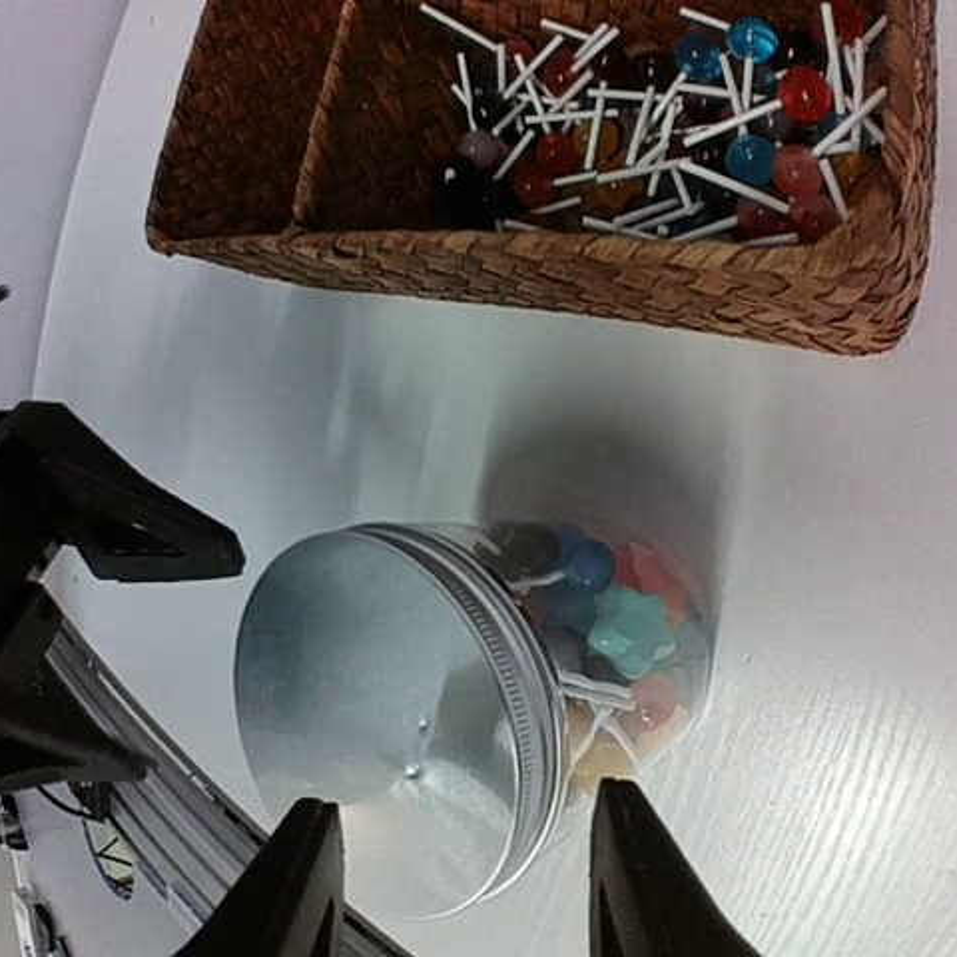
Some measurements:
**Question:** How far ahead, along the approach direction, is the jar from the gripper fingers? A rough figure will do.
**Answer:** I'd say 25 mm.

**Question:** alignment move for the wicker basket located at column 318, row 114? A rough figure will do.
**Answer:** Shift 36 mm to the left and 104 mm up.

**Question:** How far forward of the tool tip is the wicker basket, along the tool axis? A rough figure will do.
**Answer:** 141 mm more.

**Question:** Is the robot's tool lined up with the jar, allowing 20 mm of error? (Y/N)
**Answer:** Y

